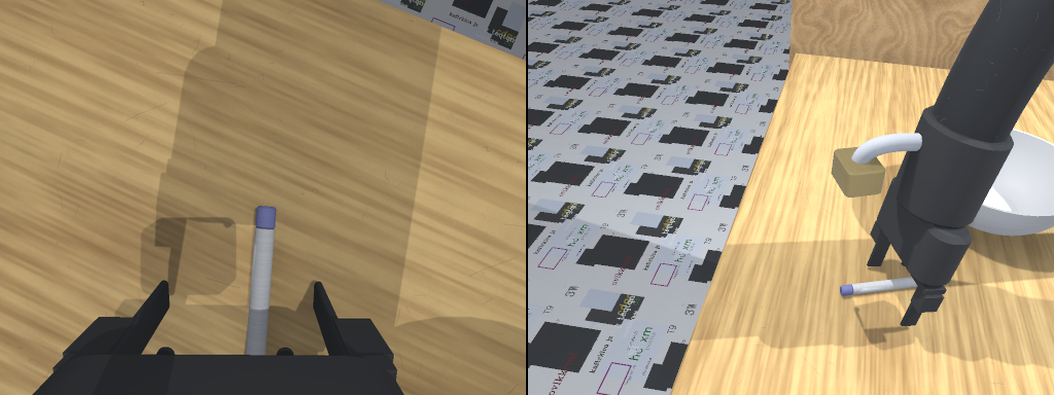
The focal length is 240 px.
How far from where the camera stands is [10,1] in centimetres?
13.7

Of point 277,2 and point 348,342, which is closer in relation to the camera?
point 348,342

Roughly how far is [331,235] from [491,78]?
0.382ft

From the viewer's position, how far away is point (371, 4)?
129 millimetres

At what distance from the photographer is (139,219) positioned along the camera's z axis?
0.131 metres

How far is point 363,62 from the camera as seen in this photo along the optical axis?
0.129 metres

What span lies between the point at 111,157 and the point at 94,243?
0.048 m

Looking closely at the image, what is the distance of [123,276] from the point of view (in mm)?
131

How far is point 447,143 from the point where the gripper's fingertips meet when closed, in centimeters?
13.2

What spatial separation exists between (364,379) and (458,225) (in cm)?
10.7

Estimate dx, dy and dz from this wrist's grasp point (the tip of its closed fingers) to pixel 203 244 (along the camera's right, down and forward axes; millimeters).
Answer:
(-21, -24, 5)

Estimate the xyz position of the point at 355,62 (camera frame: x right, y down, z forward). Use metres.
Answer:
(0.049, -0.071, 0.129)

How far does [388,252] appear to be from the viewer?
0.415 feet

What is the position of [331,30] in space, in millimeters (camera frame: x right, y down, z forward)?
(36, -89, 130)

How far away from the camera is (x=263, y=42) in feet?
0.430

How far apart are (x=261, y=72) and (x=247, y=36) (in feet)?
0.070

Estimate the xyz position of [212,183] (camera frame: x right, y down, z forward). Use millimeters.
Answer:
(-27, -7, 130)

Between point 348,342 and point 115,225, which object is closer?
point 348,342

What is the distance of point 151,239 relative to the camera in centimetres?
13.1

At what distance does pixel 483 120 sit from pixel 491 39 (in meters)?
1.243

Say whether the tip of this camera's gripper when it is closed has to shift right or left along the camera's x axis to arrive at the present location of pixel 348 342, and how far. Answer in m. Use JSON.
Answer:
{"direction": "right", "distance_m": 0.040}

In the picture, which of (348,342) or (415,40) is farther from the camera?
(415,40)

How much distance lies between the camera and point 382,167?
0.418 ft

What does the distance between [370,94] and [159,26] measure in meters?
0.120
